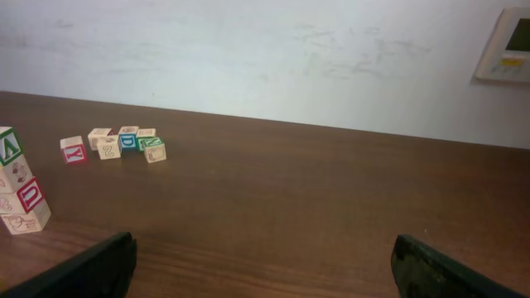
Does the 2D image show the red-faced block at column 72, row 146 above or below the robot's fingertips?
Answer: above
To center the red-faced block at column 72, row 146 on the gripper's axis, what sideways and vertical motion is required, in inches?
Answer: left: 11.9 inches, down: 4.0 inches
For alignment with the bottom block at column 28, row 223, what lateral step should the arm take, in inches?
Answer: left: 10.4 inches
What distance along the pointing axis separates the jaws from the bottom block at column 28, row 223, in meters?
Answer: 0.164 meters
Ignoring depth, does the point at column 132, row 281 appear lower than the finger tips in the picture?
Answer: yes
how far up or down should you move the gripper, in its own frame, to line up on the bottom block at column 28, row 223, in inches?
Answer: down: 5.1 inches
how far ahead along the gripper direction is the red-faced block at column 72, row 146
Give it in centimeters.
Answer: 31.0 centimeters
